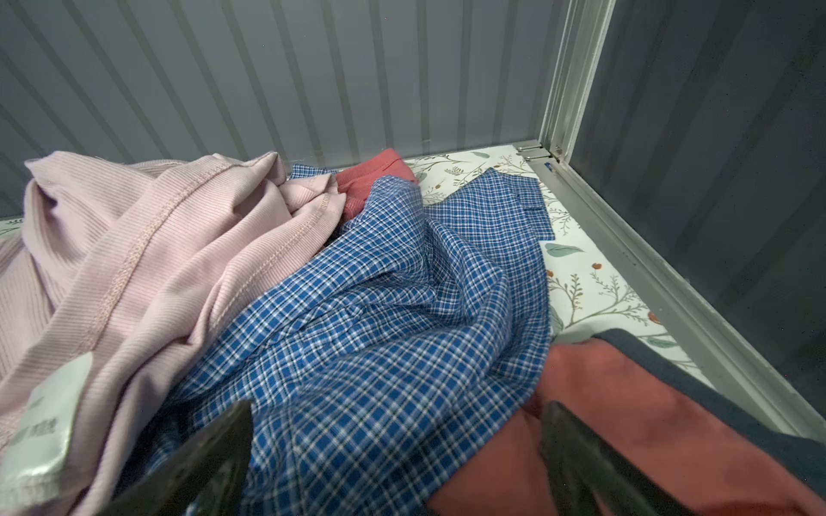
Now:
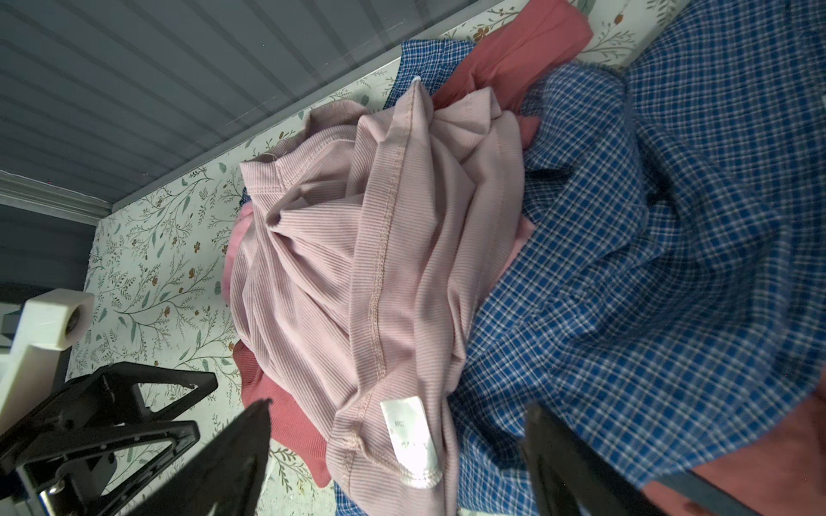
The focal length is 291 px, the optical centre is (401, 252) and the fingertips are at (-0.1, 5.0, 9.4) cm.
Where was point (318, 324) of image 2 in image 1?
[21, 296]
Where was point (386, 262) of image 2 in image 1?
[156, 233]
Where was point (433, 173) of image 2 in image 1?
[251, 189]
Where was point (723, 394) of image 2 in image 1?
[446, 378]
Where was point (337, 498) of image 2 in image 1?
out of view
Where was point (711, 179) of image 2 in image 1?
[466, 248]
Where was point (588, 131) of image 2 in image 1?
[386, 200]
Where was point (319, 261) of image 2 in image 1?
[76, 223]
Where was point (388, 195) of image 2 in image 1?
[192, 181]
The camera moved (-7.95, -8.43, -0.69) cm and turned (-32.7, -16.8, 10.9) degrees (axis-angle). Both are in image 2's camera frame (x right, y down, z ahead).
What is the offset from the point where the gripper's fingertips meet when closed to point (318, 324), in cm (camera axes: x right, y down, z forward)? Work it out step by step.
In image 1: (21, 296)
Lens distortion: small
Corrected for the turn = (21, 296) rotated by (32.7, 16.8, -10.9) degrees = (184, 184)
Shift in y = 184 - 324 = -140 px
Pixels from centre = 184 - 252 = -68 px
Depth = (focal length × move down - pixels from centre × move ahead) / shift = (291 × (-8.43) - (-68) × (-0.69)) / (-140) = (-2453.13 - 46.92) / (-140) = -2500.05 / (-140) = 17.9 cm
Right of the camera ≈ -5.1 cm
Down from the camera ≈ 4.1 cm
From the fingertips = (right, down, depth) - fingertips = (-5.1, 4.1, 17.9) - (-0.1, 5.0, 9.4) = (-5.0, -0.9, 8.5) cm
Between the fingers? no
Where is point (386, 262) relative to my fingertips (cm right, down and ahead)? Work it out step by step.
In image 1: (156, 233)
Lens distortion: small
Corrected for the turn = (156, 233) rotated by (32.7, 16.8, -10.9) degrees = (236, 104)
Shift in y = 104 - 262 = -158 px
Pixels from centre = 104 - 252 = -148 px
Depth = (focal length × move down - pixels from centre × move ahead) / shift = (291 × (-8.43) - (-148) × (-0.69)) / (-158) = (-2453.13 - 102.12) / (-158) = -2555.25 / (-158) = 16.2 cm
Right of the camera = (x - centre x) × depth / focal length = (386 - 401) × 16.2 / 291 = -0.8 cm
Down from the camera = (y - centre y) × depth / focal length = (262 - 252) × 16.2 / 291 = 0.6 cm
From the fingertips = (right, down, depth) - fingertips = (-0.8, 0.6, 16.2) - (-0.1, 5.0, 9.4) = (-0.7, -4.4, 6.8) cm
Between the fingers? no
